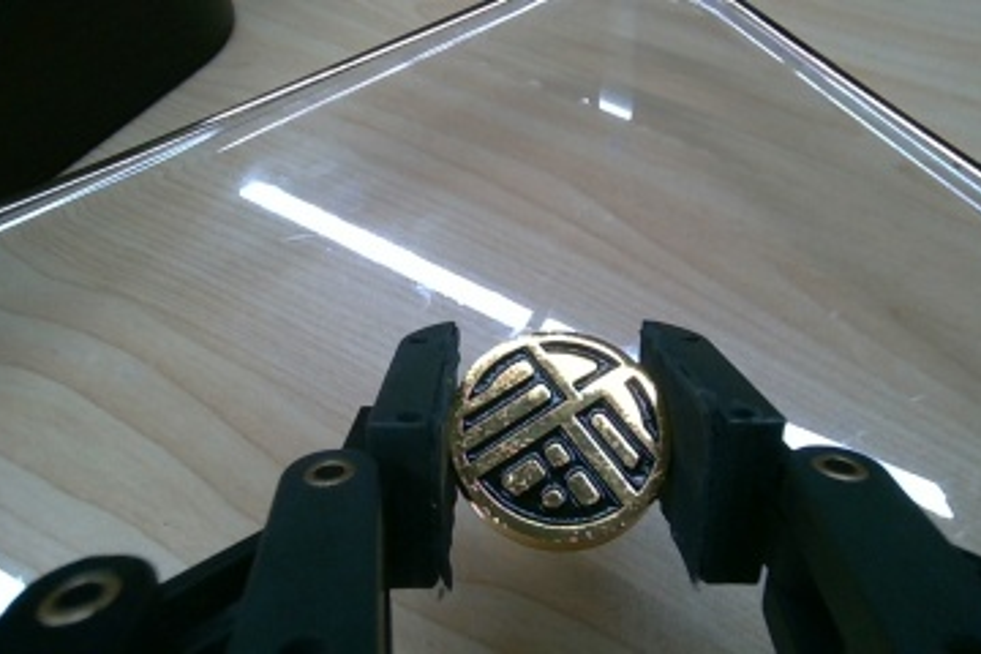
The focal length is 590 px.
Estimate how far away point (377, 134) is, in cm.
19.1
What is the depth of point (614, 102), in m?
0.20
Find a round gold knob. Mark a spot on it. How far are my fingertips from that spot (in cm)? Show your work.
Where the fingertips would meet: at (547, 361), depth: about 11.2 cm
Round gold knob: at (559, 448), depth: about 8.4 cm
Ahead = object depth - fingertip depth = 8.4 - 11.2 = -2.8 cm
Right of the fingertips: about 0.0 cm
Down from the fingertips: about 1.1 cm
Distance = sqrt(ahead^2 + right^2 + down^2) = sqrt((-2.8)^2 + 0.0^2 + 1.1^2) = 3.0 cm
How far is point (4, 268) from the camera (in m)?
0.16
